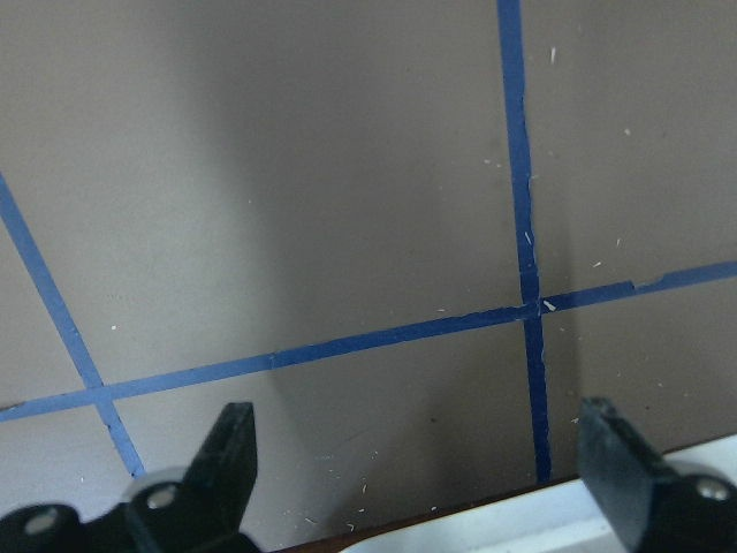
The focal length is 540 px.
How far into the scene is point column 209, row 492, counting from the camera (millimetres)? about 109mm
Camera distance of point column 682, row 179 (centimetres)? about 26.0cm
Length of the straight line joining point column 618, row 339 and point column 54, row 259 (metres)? about 0.294m
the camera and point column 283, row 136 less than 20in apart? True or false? true
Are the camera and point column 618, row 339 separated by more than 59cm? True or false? false
